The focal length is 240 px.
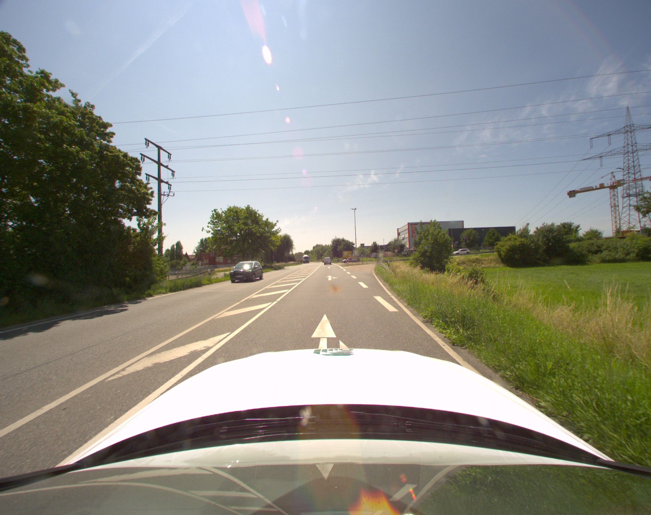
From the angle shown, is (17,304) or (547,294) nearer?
(17,304)

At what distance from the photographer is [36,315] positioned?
657 centimetres

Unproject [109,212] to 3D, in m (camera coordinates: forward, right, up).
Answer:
(10.79, -9.77, 1.91)

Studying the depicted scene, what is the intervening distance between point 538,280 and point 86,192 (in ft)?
107

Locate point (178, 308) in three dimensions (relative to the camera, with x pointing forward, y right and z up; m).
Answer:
(8.03, -4.98, -1.72)

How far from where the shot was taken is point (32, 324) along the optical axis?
618 cm

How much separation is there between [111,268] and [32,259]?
10.7ft

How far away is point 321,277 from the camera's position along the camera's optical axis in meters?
19.7

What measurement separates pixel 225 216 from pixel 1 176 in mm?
38071

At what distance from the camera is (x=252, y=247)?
136ft

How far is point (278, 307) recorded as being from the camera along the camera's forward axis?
25.7ft

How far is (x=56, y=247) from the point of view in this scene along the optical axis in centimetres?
908

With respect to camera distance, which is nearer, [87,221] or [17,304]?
[17,304]

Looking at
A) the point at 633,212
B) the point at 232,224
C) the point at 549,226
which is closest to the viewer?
the point at 232,224

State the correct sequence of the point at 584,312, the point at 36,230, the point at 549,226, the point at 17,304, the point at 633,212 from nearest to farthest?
the point at 584,312, the point at 17,304, the point at 36,230, the point at 549,226, the point at 633,212

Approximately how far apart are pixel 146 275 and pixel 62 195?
17.6 ft

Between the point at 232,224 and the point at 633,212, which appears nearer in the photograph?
the point at 232,224

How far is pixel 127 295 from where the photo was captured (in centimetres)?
1003

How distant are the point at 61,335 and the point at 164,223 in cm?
1096

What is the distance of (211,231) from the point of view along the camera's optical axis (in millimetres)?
43524

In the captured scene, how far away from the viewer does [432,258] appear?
43.7m

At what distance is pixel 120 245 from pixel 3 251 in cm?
366

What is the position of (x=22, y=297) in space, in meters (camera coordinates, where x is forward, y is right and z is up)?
(7.81, -9.84, -1.29)
